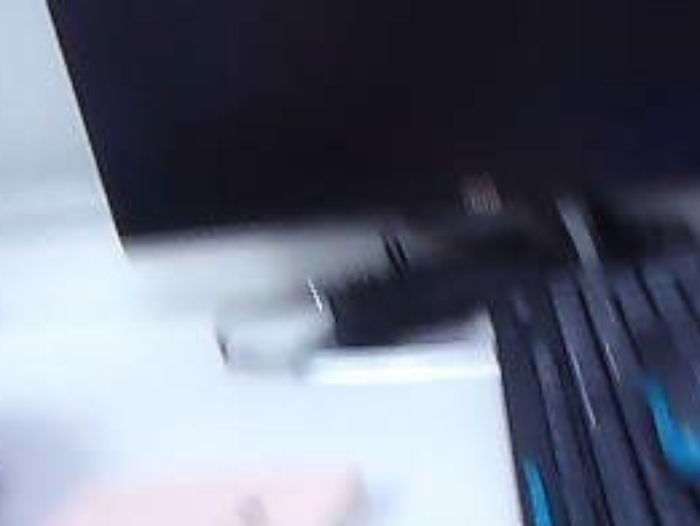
<question>What is the Euclidean distance between point column 645, row 84 and point column 658, row 481?
(A) 39.0 centimeters
(B) 26.4 centimeters</question>
<answer>B</answer>
<question>Along the optical axis, what's the offset from point column 658, row 481 to point column 599, row 374?
(A) 11.3 centimeters
(B) 5.2 centimeters</question>
<answer>A</answer>
<question>How far are point column 489, row 267 and point column 615, row 103 from each other?
(A) 10.7 centimeters
(B) 17.0 centimeters</question>
<answer>B</answer>
<question>From where the camera stands, is point column 645, row 84 or point column 9, row 232 closer?
(A) point column 9, row 232
(B) point column 645, row 84</question>
<answer>B</answer>
<question>Is point column 615, row 103 more remote from the camera than point column 489, row 267?
(A) Yes
(B) No</question>
<answer>B</answer>
<question>If I'm looking through this camera, how far away is point column 124, row 285?
(A) 101.5 centimeters
(B) 52.0 centimeters</question>
<answer>A</answer>
<question>Estimate the true distance between point column 9, row 232 and point column 599, row 374.
(A) 341.4 centimeters
(B) 103.4 centimeters
(C) 56.9 centimeters
(D) 187.9 centimeters</question>
<answer>C</answer>
